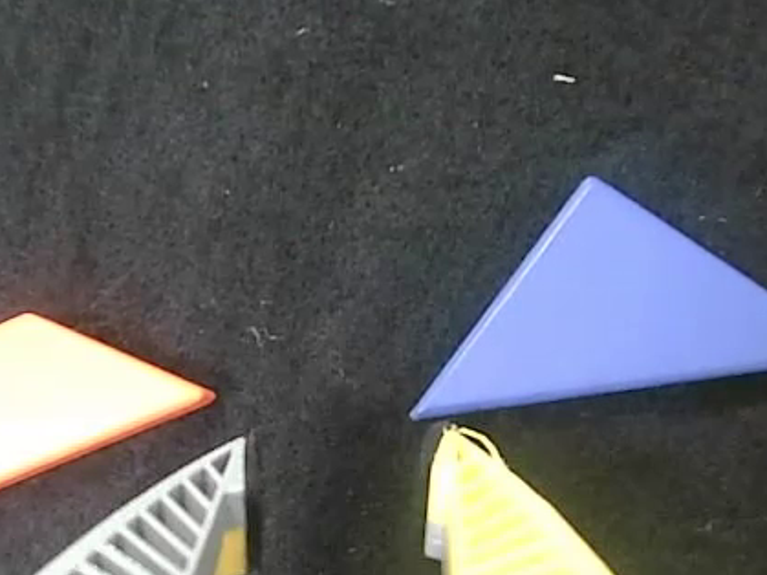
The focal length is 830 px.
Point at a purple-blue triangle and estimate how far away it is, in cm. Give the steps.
Pixel: (615, 303)
Opposite edges: (604, 183), (633, 388)
Apparent size = sqrt((633 - 604)^2 + (388 - 183)^2) = 207 px
True size: about 3.3 cm
Distance = focal length * true size / apparent size = 830 * 3.3 / 207 = 13.2 cm
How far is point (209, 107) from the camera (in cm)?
15.5
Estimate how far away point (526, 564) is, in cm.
10.1
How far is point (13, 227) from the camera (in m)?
0.160
